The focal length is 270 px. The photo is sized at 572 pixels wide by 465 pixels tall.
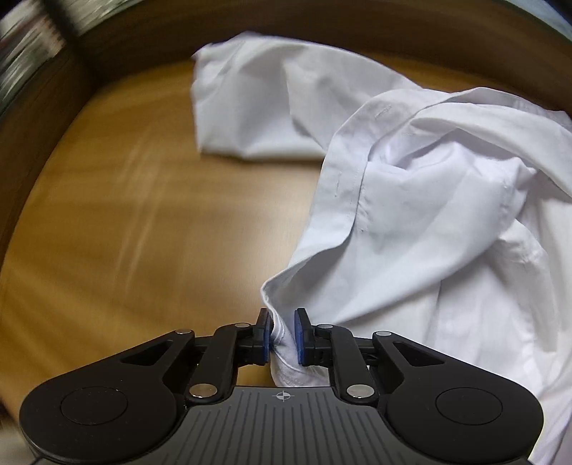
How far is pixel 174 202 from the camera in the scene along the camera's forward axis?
0.678 feet

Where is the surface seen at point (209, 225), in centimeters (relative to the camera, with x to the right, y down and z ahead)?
(-5.6, -1.8, 19.4)

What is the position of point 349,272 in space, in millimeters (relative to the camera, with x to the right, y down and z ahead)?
(37, 13, 152)

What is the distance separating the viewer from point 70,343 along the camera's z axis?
17.6 cm

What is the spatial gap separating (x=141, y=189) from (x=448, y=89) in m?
0.34

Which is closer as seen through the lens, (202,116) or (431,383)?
(431,383)

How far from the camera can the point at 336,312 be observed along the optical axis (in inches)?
5.78

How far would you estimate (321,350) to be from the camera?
0.09 m

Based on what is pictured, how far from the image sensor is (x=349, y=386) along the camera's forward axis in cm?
6.1

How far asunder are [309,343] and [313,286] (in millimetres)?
55

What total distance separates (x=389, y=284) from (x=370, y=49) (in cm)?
31.1

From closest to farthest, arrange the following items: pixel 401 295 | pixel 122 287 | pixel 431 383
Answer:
pixel 431 383 < pixel 401 295 < pixel 122 287

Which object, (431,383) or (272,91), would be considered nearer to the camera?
(431,383)

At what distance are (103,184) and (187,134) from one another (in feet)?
0.35

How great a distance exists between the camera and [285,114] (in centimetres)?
21.2

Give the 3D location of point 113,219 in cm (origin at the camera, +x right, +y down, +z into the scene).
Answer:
(-16.0, -2.8, 21.2)

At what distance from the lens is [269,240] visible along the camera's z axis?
18.2cm

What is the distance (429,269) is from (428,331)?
1.41 inches

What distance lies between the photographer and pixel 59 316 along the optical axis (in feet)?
0.61

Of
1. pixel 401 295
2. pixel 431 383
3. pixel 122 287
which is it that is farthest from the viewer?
pixel 122 287

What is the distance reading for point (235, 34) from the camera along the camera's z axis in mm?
266

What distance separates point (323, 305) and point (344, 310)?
0.042 feet

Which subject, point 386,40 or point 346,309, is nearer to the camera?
point 346,309
